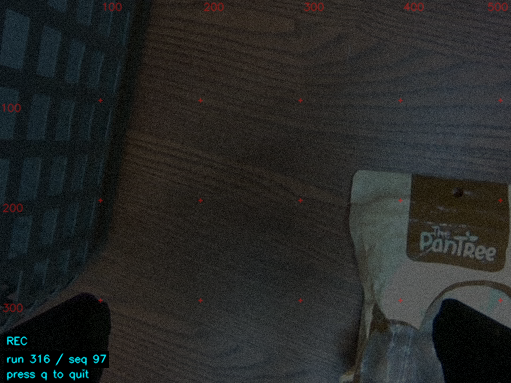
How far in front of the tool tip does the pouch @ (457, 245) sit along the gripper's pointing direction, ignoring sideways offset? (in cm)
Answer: 13.4
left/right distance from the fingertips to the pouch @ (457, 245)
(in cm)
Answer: right 13.7
